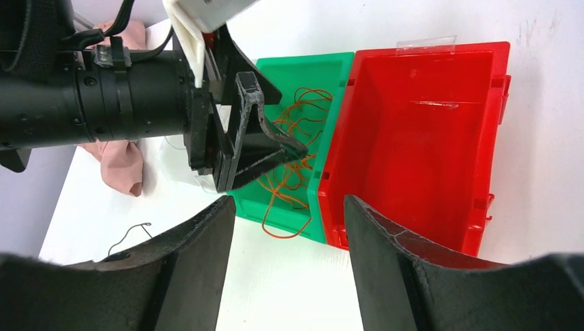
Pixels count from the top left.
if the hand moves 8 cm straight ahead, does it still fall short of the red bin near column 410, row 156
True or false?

true

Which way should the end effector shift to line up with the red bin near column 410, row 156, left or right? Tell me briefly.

To grasp the red bin near column 410, row 156, the jaws have to slide right.

